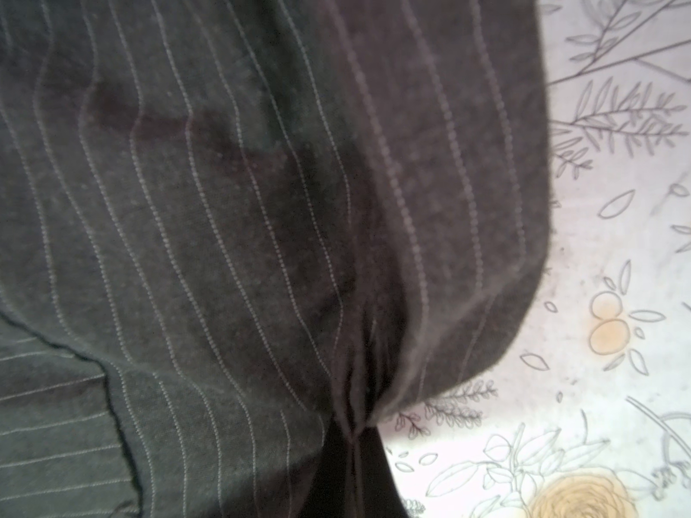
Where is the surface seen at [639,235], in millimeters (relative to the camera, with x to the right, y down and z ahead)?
(89, -7, 85)

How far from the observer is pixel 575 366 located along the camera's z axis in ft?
0.306

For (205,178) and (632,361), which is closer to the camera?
(205,178)

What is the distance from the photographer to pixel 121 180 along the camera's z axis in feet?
0.236

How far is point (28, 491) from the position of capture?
0.096 metres

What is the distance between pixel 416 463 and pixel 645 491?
0.264 feet

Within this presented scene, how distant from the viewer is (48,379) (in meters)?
0.088

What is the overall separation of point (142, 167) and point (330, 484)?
80mm

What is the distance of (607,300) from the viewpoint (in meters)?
0.089

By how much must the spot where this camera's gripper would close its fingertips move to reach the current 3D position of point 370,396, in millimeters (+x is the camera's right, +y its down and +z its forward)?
(6, -8, -3)

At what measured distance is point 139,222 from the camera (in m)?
0.074

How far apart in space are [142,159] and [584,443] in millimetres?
155

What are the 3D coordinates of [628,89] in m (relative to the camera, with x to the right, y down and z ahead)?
(0.080, -0.045, 0.079)

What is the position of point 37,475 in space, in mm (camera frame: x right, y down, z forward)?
(-96, 63, 96)

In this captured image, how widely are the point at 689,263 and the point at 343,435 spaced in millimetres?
114

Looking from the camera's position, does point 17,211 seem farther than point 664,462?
No

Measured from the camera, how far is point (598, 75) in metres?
0.078

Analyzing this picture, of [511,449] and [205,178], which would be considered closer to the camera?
[205,178]

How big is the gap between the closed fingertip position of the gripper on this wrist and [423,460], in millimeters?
31

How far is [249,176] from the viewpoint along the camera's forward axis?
0.236ft

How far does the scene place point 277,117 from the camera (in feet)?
0.229

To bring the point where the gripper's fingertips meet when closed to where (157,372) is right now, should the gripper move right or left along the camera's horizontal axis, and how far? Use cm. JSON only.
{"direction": "left", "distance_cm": 5.6}

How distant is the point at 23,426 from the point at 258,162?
0.104 metres

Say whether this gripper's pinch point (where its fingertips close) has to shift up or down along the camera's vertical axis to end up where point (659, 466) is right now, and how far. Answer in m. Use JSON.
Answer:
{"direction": "down", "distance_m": 0.018}

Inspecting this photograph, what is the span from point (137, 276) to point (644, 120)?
14.6 cm
